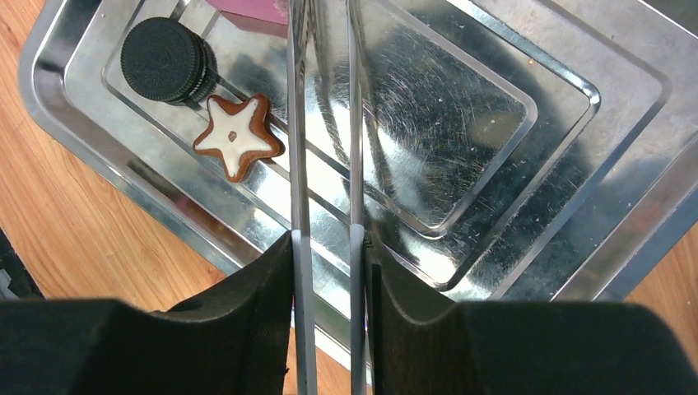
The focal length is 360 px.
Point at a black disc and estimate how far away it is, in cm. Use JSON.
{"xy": [163, 53], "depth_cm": 19.4}
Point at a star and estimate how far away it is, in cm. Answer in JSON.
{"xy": [236, 139], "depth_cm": 19.3}
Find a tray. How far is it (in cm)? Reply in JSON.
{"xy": [532, 95], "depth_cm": 18.0}
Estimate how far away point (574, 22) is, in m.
0.17
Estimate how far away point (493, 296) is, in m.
0.19
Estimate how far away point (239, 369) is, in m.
0.07
